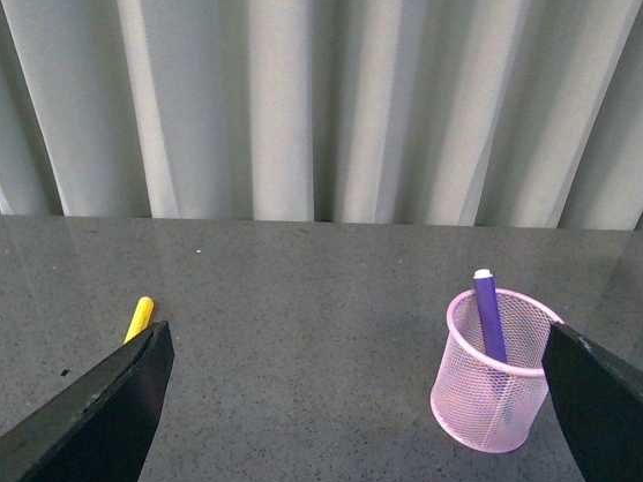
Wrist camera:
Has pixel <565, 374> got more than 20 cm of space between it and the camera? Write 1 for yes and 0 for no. 0
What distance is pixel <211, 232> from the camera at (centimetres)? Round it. In camera coordinates, pixel <211, 232> has a depth of 62 cm.
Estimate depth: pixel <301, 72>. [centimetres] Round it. From the viewpoint of this photo, pixel <301, 72> is 54 cm away.
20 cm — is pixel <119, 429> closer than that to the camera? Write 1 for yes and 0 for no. 1
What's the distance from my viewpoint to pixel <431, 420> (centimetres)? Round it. Pixel <431, 420> is at a depth of 38 cm.
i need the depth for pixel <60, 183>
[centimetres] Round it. Measured from the camera, pixel <60, 183> is 61 cm away.
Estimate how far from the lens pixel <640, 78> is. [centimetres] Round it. By my estimate, pixel <640, 78> is 58 cm from the camera.
